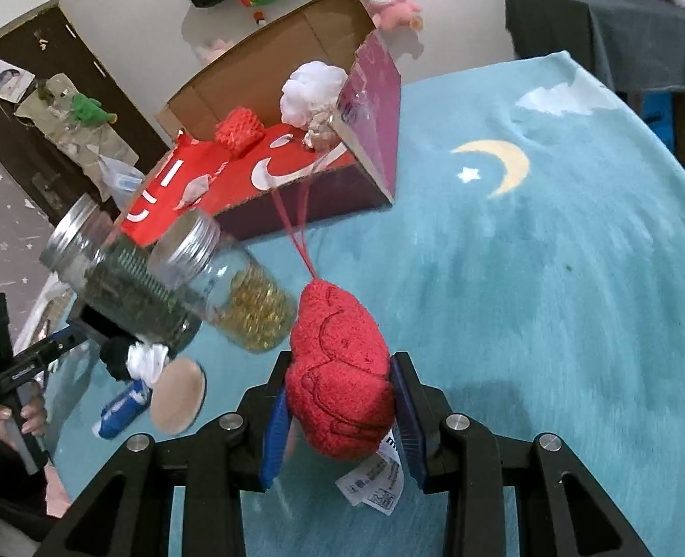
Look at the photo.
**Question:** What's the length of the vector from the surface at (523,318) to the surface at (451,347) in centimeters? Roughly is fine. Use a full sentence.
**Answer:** The 3D distance between the surface at (523,318) and the surface at (451,347) comes to 3 cm.

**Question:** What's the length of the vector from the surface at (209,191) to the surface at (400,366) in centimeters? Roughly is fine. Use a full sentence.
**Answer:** The 3D distance between the surface at (209,191) and the surface at (400,366) comes to 37 cm.

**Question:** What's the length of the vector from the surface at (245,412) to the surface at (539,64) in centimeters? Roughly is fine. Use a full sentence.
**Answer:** The 3D distance between the surface at (245,412) and the surface at (539,64) comes to 39 cm.

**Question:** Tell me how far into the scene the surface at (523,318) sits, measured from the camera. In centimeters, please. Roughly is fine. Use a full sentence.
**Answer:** The distance from the camera to the surface at (523,318) is 11 cm.

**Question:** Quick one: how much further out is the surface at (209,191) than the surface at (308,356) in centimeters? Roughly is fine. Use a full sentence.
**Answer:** The surface at (209,191) is farther from the camera than the surface at (308,356) by 27 cm.

